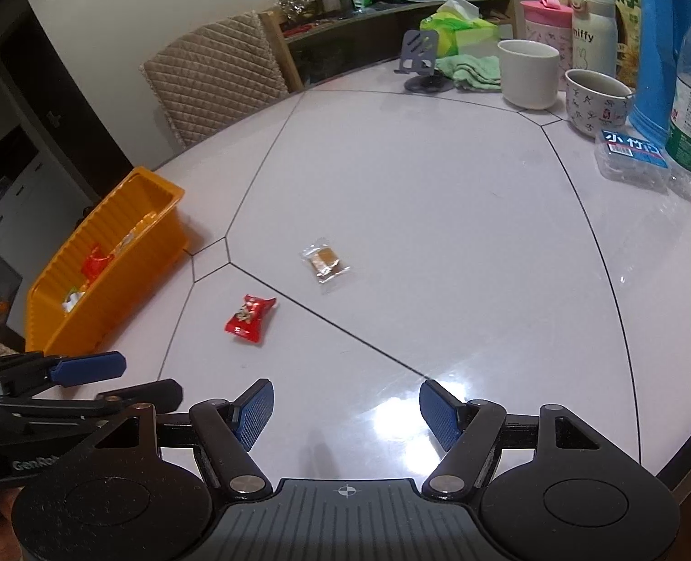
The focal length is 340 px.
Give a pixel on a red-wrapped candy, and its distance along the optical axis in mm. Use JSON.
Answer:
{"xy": [248, 318], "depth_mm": 258}

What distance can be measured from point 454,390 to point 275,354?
13.5cm

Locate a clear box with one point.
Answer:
(632, 158)

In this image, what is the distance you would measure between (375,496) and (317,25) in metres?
1.15

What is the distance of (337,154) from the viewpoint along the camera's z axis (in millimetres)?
400

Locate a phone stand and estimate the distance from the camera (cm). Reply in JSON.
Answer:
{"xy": [423, 58], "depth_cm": 41.7}

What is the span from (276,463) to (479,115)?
44.6cm

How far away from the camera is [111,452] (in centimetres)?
5.5

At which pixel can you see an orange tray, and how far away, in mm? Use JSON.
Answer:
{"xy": [120, 281], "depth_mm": 309}

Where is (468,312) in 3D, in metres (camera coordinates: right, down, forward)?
(0.088, 0.022, 0.231)

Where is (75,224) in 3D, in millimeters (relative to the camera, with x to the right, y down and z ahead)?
(-2345, -532, 2247)

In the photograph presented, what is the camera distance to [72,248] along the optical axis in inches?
15.28

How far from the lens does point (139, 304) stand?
0.34 m

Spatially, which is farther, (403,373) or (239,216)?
(239,216)

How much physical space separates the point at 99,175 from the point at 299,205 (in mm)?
3204

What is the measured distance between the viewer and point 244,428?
9.7cm

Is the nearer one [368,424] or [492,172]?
[368,424]

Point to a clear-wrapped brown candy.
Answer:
(325, 261)

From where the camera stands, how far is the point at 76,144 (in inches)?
84.27

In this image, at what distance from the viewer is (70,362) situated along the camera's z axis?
162 millimetres

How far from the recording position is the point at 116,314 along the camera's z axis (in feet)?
1.07

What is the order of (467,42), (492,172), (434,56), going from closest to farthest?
1. (492,172)
2. (434,56)
3. (467,42)
